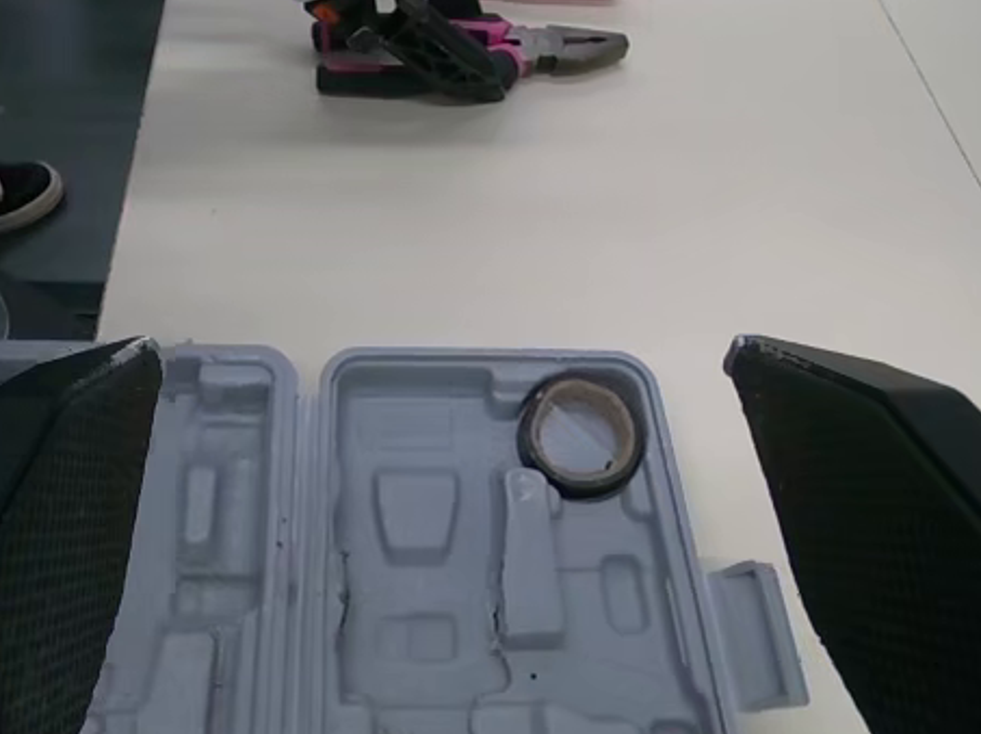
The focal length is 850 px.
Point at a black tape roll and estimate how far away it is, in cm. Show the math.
Position in the image: (572, 388)
Edge pixels: (534, 390), (627, 483)
Apparent span = √((627 - 534)² + (483 - 390)²) = 132 px
True span ≈ 4.4 cm
Distance = focal length · true span / apparent span = 850 · 4.4 / 132 = 28.3 cm
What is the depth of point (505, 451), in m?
0.30
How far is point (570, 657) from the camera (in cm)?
25.7
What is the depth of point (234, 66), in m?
0.41
